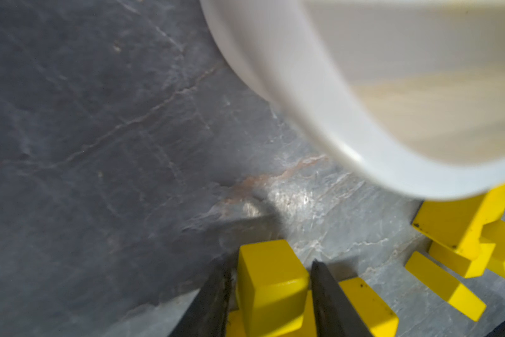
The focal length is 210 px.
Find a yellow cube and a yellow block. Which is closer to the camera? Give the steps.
Yellow cube: pixel (273, 278), depth: about 8.1 cm
Yellow block: pixel (442, 283), depth: about 13.7 cm
Compare the depths: 8.1 < 13.7
Answer: yellow cube
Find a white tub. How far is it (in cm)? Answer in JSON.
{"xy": [438, 47], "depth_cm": 11.4}
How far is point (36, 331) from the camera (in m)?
0.078
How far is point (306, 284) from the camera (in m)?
0.084
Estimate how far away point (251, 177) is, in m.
0.095
